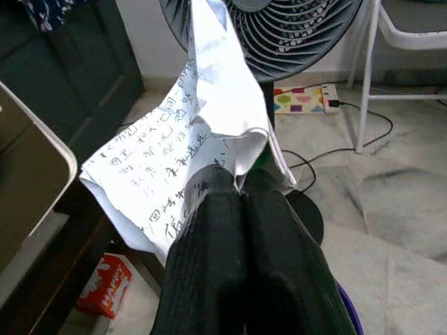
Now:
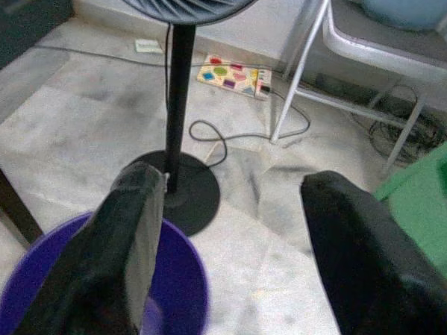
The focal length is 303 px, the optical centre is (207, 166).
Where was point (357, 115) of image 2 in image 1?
[444, 100]
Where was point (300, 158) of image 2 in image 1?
[394, 160]
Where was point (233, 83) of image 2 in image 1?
[300, 107]
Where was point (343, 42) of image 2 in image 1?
[411, 36]
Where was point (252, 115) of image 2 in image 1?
[328, 131]
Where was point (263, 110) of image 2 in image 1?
[338, 123]
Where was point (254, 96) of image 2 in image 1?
[325, 112]
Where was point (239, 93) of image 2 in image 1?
[308, 114]
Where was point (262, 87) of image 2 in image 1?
[330, 102]
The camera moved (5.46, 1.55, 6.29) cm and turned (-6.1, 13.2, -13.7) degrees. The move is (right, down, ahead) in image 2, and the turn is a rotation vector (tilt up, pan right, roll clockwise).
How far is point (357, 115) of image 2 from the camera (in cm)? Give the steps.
Match in image 1: (444, 100)
Lens distortion: small
Corrected for the turn = (444, 100) rotated by (6.1, -13.2, 13.7) degrees = (361, 121)
Disparity in y = 121 - 115 = 6 px, too small to triangulate
Depth ≈ 123.1 cm
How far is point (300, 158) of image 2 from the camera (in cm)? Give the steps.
Match in image 1: (394, 160)
Lens distortion: small
Corrected for the turn = (394, 160) rotated by (6.1, -13.2, 13.7) degrees = (309, 162)
Disparity in x = 309 - 300 = 9 px, too small to triangulate
Depth ≈ 103.1 cm
